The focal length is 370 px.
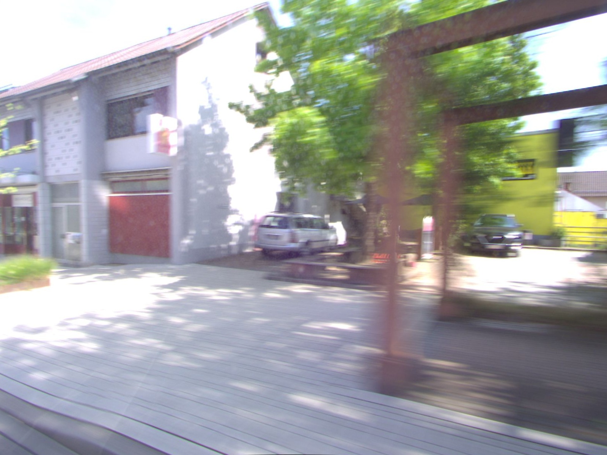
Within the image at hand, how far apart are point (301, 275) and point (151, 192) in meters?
6.20

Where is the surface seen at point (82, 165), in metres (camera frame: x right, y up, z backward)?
(-7.62, 2.04, -12.57)

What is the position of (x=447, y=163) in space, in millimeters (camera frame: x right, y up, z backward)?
(2167, 914, -5711)

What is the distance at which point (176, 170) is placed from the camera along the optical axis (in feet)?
37.3

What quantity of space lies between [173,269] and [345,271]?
809cm

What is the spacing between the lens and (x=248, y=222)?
12516mm

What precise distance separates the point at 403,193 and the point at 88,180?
11.6m

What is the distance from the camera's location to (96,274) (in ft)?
32.4

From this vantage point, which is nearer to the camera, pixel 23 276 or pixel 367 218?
pixel 23 276

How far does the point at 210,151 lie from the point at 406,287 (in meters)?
9.24

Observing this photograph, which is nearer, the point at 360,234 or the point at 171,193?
the point at 171,193

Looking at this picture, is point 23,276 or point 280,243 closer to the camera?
point 23,276

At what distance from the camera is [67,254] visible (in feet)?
43.8

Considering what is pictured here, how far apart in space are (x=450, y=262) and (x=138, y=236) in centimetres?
1080

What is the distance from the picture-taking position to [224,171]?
44.2 ft

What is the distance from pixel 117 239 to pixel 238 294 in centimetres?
753

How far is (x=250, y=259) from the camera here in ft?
40.3

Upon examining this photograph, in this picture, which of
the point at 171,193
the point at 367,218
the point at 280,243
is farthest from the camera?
the point at 367,218

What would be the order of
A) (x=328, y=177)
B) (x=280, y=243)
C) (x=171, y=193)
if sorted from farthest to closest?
(x=280, y=243) → (x=171, y=193) → (x=328, y=177)

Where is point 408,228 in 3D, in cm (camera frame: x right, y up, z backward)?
(152, -2, -548)

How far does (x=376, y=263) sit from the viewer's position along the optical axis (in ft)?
30.3

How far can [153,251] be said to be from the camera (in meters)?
11.8

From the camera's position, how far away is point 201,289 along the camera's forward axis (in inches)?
311
